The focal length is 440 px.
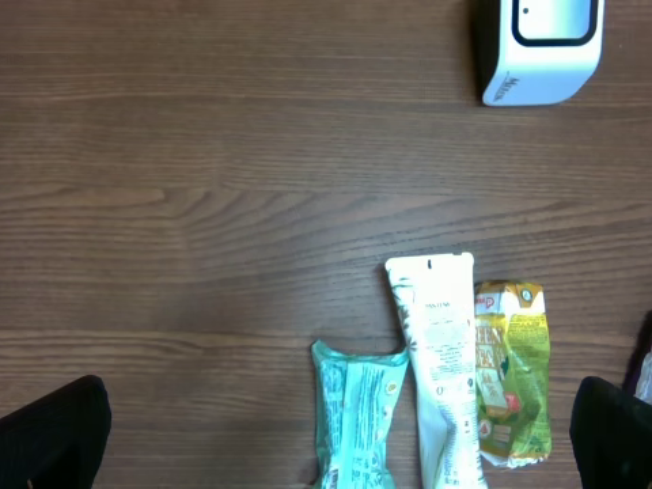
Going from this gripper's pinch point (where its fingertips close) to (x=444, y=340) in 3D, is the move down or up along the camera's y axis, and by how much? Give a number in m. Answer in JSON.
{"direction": "down", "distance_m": 0.040}

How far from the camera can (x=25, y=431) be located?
70mm

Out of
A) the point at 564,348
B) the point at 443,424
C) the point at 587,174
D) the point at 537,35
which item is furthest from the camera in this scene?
the point at 587,174

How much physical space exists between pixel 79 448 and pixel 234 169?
0.330 meters

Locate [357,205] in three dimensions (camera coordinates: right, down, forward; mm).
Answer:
(29, -34, 395)

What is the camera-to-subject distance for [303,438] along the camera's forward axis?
36.1cm

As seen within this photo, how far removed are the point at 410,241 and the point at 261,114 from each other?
0.583 ft

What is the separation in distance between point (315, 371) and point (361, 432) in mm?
63

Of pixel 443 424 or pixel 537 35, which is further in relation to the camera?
pixel 537 35

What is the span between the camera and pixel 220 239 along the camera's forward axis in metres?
0.384

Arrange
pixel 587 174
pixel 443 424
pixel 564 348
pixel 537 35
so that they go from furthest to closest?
pixel 587 174
pixel 564 348
pixel 537 35
pixel 443 424

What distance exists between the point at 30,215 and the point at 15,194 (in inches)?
0.90

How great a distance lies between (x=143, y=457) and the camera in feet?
1.160

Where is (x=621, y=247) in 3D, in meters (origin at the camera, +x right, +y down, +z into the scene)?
(0.274, 0.003, 0.401)

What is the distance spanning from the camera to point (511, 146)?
1.350 ft

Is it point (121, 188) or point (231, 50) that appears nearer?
point (121, 188)

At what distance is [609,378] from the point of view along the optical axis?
1.250ft

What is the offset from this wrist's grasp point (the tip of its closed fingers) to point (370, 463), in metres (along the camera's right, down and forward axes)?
(0.032, 0.130, 0.233)

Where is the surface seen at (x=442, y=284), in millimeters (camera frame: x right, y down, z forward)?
(93, 32, 350)

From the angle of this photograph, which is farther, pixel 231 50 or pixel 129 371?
pixel 231 50

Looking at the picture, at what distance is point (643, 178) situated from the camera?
1.354ft

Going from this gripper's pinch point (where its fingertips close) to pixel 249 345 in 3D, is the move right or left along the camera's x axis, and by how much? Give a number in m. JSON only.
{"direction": "left", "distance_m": 0.065}

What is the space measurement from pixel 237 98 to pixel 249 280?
0.168 metres

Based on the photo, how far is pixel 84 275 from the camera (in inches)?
14.73

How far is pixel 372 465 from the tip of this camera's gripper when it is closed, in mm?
270

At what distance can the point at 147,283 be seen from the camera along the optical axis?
0.376m

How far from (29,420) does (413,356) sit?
0.976 feet
